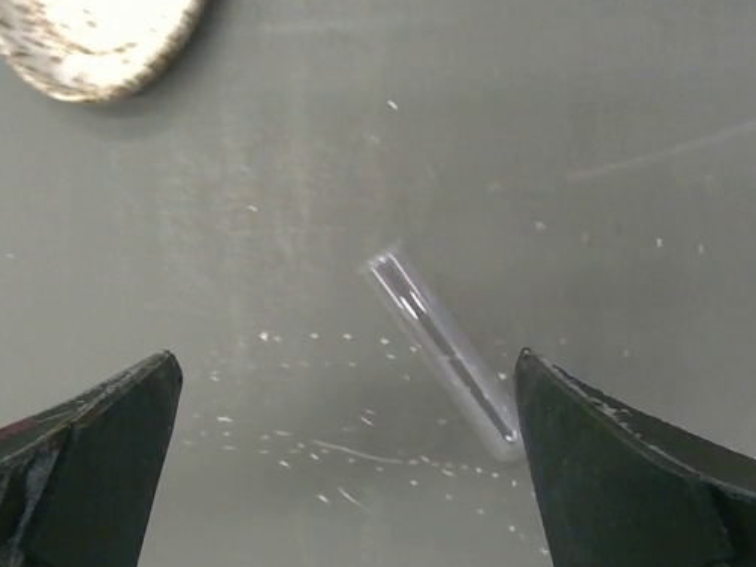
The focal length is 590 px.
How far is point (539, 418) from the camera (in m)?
0.129
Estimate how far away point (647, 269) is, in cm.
24.0
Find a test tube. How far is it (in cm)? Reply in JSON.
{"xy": [474, 386], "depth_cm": 25.0}
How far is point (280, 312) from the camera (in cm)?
25.6
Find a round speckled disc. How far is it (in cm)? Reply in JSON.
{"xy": [86, 3], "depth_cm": 24.9}
